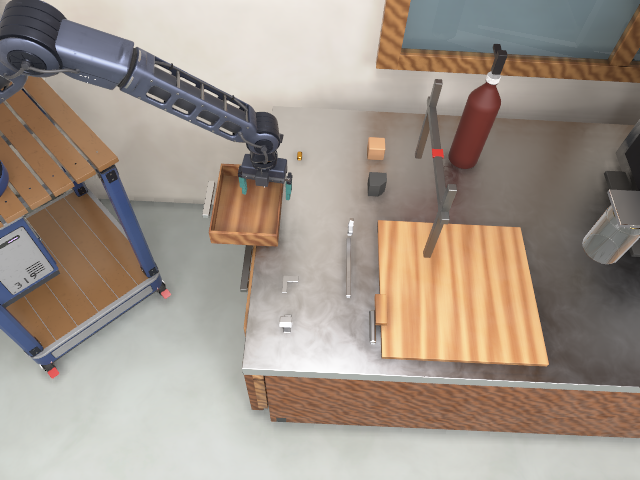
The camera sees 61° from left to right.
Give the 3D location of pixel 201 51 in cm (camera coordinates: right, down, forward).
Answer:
(-40.2, -63.9, 184.2)

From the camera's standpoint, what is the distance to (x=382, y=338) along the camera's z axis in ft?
4.31

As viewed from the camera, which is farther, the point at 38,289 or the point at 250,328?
the point at 38,289

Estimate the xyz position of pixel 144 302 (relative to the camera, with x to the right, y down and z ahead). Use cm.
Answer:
(-73.2, 26.1, 226.3)

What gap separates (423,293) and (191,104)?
724mm

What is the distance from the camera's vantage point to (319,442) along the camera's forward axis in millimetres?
1980

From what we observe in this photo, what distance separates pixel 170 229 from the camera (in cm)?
247.0

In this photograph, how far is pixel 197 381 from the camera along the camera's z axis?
2.09 metres

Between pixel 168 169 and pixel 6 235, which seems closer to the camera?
pixel 6 235

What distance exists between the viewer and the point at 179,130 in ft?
7.08

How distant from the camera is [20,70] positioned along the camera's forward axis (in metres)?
1.01

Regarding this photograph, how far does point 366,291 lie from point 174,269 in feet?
3.98

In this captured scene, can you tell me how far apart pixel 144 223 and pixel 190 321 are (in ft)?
1.82

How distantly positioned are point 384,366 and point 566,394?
714 millimetres

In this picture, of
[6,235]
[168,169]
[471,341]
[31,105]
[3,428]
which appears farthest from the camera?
[168,169]

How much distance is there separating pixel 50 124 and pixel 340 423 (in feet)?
4.62

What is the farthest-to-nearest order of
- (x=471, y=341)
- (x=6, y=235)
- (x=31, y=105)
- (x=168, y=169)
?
1. (x=168, y=169)
2. (x=31, y=105)
3. (x=6, y=235)
4. (x=471, y=341)

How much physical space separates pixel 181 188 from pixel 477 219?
1.43 m

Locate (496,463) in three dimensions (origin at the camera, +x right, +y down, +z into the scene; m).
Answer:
(0.638, 0.808, 1.964)

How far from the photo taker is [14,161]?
5.155 ft

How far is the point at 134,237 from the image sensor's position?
1914 mm

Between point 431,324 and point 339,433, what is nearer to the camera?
point 431,324

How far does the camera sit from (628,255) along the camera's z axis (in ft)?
4.91
